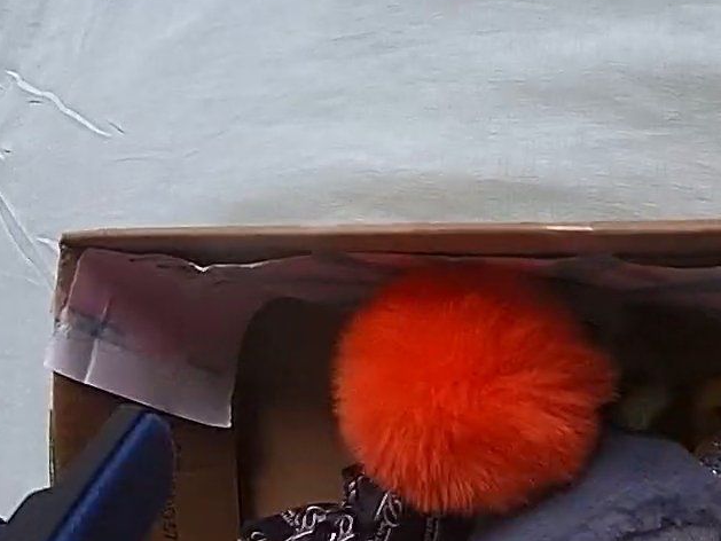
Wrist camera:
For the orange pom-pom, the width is three inches.
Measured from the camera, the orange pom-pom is six inches away.
